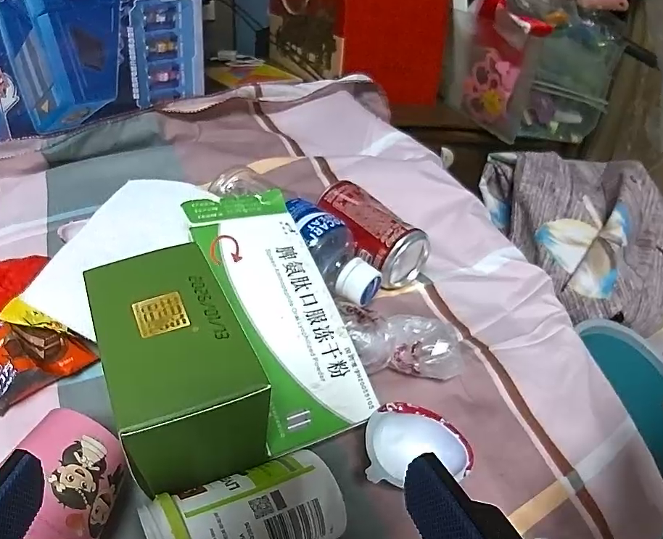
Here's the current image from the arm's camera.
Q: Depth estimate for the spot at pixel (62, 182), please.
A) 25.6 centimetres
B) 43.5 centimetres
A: B)
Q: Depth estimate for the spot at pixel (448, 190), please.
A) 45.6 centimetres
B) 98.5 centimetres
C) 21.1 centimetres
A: A)
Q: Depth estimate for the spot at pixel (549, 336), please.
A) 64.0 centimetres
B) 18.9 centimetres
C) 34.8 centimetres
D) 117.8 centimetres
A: C)
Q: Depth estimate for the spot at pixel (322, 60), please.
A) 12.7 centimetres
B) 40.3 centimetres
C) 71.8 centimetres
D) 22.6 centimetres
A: C)
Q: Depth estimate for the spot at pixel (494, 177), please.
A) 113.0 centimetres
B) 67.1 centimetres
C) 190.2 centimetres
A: B)
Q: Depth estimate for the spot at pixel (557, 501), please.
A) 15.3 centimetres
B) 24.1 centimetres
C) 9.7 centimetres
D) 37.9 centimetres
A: B)
